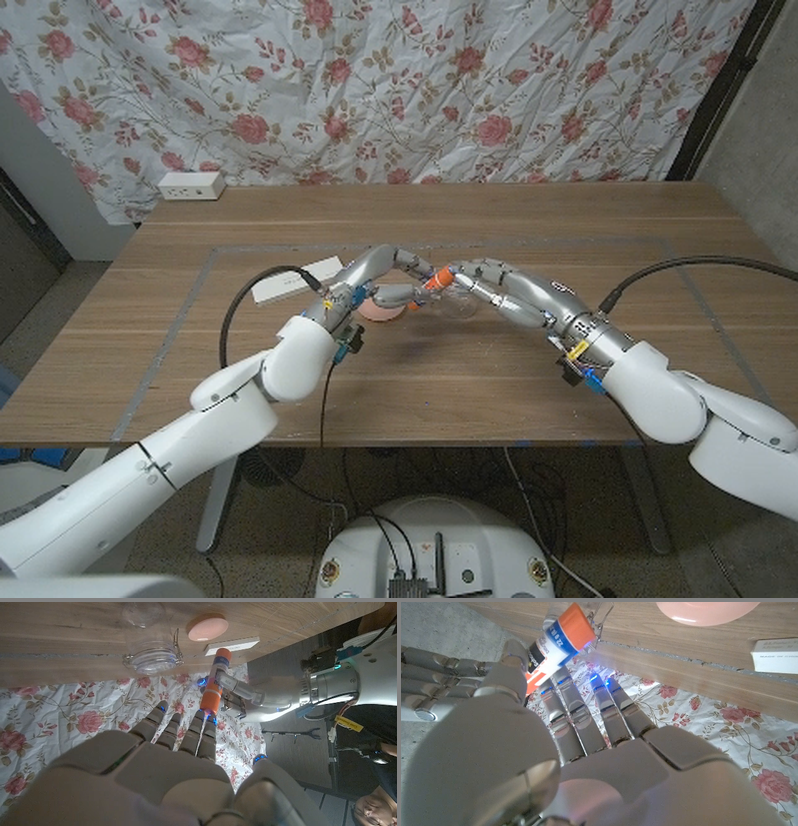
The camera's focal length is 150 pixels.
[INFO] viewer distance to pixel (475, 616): 63.5 cm
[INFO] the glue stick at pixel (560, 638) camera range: 10.3 cm
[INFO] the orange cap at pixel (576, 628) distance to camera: 10.2 cm
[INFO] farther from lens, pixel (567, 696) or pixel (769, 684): pixel (769, 684)
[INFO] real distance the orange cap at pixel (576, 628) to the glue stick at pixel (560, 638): 1.3 cm
